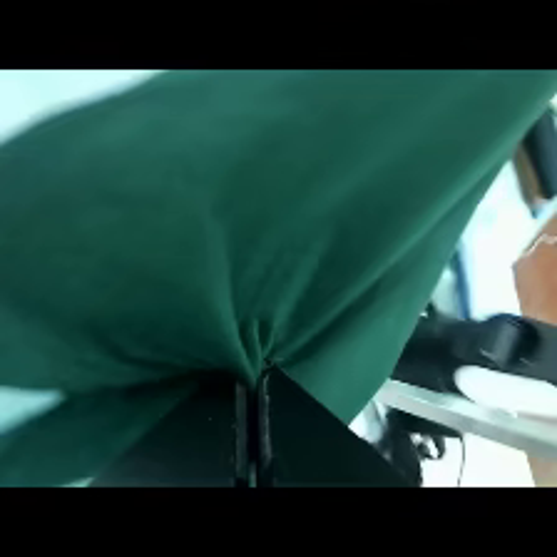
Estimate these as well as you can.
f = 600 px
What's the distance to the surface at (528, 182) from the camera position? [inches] 44.0 in
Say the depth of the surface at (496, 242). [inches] 38.6 in
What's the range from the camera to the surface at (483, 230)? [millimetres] 954 mm
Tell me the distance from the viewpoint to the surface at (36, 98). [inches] 17.2 in
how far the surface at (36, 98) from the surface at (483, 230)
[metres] 0.735 m
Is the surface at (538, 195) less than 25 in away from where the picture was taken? no
